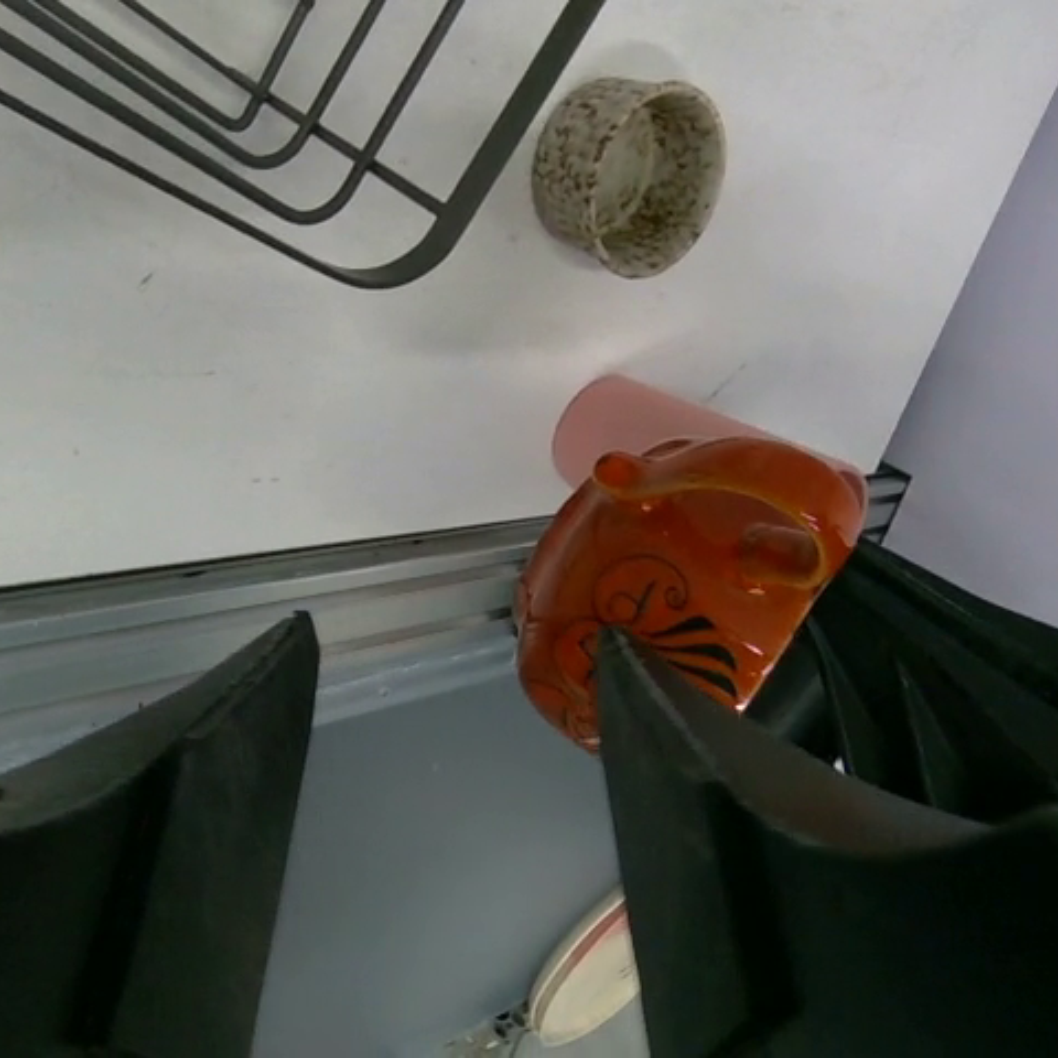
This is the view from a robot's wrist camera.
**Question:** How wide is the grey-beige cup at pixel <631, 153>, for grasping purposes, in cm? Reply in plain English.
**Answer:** To fit around the grey-beige cup at pixel <631, 153>, the fingers should spread 7.7 centimetres.

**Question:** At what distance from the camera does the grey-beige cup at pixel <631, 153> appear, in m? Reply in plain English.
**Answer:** Along the camera's viewing axis, the grey-beige cup at pixel <631, 153> is 0.356 metres out.

